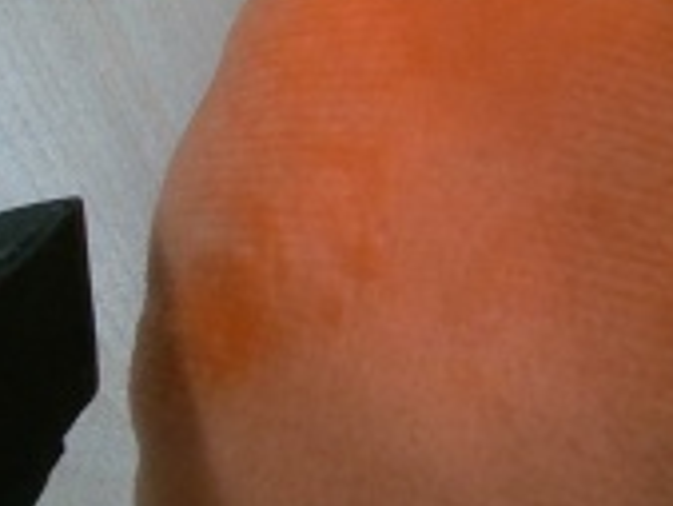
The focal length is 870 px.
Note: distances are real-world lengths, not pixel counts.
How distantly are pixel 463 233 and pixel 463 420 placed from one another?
0.02m

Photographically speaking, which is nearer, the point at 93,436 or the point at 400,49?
the point at 400,49

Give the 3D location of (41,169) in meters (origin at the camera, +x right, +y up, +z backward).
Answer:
(-0.044, 0.013, -0.133)

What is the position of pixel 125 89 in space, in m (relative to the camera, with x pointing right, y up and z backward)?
(-0.032, 0.025, -0.133)

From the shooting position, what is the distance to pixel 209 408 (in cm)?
7.7

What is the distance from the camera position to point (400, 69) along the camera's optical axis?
80mm

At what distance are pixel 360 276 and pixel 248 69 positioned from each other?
0.02 m

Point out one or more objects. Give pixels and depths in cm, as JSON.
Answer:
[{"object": "orange plush toy", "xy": [483, 245], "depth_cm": 7.6}]

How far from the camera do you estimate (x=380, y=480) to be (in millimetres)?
79

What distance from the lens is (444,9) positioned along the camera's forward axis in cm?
7.9

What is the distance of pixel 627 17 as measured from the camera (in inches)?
2.99

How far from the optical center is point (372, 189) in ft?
0.26

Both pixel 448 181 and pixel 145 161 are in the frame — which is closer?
pixel 448 181

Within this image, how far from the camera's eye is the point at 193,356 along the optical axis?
0.252ft

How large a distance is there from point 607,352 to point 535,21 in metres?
0.03

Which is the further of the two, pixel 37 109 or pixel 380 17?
pixel 37 109

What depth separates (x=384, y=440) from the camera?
0.257ft
